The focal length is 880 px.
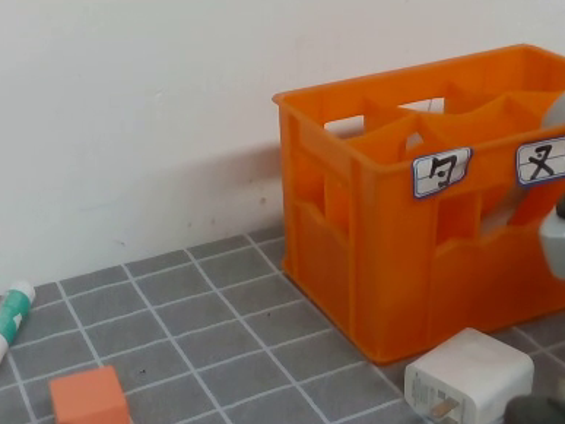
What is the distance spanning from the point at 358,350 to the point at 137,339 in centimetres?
14.1

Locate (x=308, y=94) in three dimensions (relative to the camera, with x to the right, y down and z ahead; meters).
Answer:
(0.017, -0.078, 0.592)

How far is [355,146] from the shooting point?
527mm

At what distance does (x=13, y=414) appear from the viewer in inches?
19.76

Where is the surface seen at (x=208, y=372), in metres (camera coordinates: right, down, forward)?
(-0.045, 0.098, 0.534)

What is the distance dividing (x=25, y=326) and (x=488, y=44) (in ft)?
1.37

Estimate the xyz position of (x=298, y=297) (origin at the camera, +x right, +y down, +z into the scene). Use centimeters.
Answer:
(1.1, 5.9, 60.6)

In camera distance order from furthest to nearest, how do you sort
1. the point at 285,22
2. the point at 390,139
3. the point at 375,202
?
the point at 285,22
the point at 390,139
the point at 375,202

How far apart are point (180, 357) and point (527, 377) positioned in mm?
205

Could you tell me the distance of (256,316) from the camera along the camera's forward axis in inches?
23.05

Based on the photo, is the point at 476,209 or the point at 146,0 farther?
the point at 146,0

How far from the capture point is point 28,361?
0.55 metres

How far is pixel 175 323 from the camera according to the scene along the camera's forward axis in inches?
22.86

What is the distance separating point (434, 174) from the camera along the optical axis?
0.48 meters

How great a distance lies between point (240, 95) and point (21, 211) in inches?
6.94

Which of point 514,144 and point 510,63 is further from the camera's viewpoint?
point 510,63

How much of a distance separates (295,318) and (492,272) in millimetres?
129

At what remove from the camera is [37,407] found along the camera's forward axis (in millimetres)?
507

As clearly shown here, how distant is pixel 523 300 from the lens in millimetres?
562

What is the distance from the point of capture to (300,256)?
0.60m

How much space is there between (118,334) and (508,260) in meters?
0.25

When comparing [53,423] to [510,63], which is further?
[510,63]

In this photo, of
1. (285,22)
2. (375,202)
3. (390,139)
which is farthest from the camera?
(285,22)
